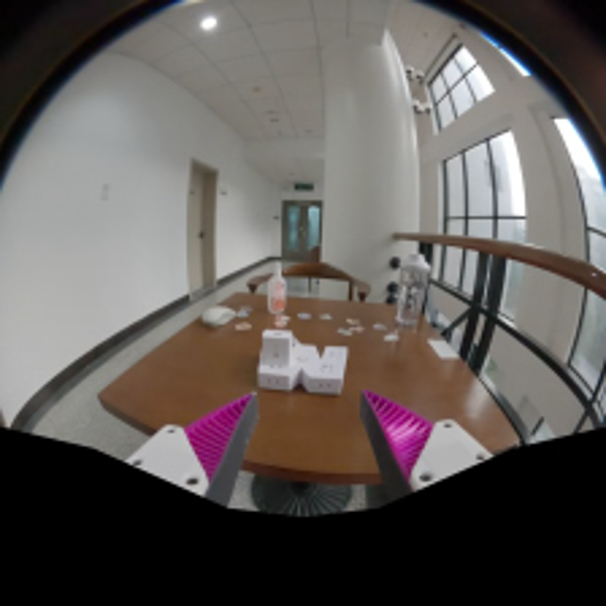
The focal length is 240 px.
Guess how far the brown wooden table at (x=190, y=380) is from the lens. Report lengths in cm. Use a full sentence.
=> The camera's distance to the brown wooden table at (x=190, y=380) comes out to 36cm.
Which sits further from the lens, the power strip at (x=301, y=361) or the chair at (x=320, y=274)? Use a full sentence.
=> Between the chair at (x=320, y=274) and the power strip at (x=301, y=361), the object deeper in the scene is the chair.
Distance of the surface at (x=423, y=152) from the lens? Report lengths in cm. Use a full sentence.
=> From where the picture was taken, the surface at (x=423, y=152) is about 539cm away.
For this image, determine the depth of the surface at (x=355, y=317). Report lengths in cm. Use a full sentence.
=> Measured from the camera, the surface at (x=355, y=317) is 70cm away.
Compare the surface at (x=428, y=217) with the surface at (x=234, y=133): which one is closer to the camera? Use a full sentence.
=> Measured from the camera, the closer of the surface at (x=428, y=217) and the surface at (x=234, y=133) is the surface at (x=234, y=133).
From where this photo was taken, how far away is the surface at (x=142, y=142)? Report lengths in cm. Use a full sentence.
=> Measured from the camera, the surface at (x=142, y=142) is 153cm away.
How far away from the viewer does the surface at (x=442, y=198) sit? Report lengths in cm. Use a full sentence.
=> The depth of the surface at (x=442, y=198) is 540cm.
